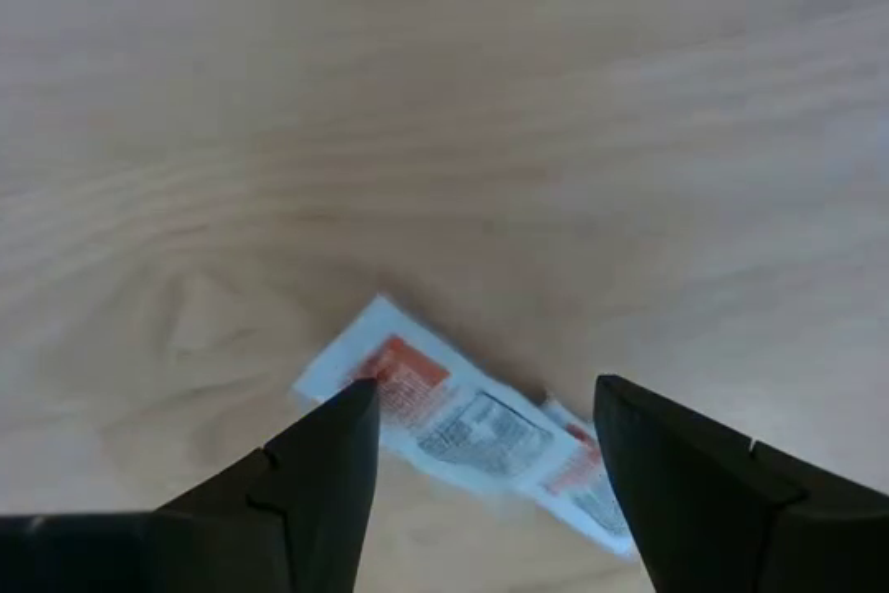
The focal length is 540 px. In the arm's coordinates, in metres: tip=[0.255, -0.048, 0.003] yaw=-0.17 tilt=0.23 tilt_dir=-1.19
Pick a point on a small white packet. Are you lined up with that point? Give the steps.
Small white packet: at (465, 427)
Going straight down, the gripper lands at: (476, 370)
Gap right in the image: about -0.003 m
Gap up in the image: about -0.015 m
Image right, in the arm's axes = (cos(yaw), sin(yaw)) = (cos(-0.17), sin(-0.17)) = (0.986, -0.169)
Image up, in the arm's axes = (-sin(yaw), cos(yaw)) = (0.169, 0.986)
Move = gap right * image right + gap up * image up = -0.003 * (0.986, -0.169) + (-0.015) * (0.169, 0.986) = (-0.005, -0.014) m
Goal = tip + move = (0.255, -0.048) + (-0.005, -0.014) = (0.250, -0.062) m
Length of the move = sqrt((-0.005)^2 + (-0.014)^2) = 0.015 m
Lined up (within 0.02 m)? 0.015 < 0.02, so yes
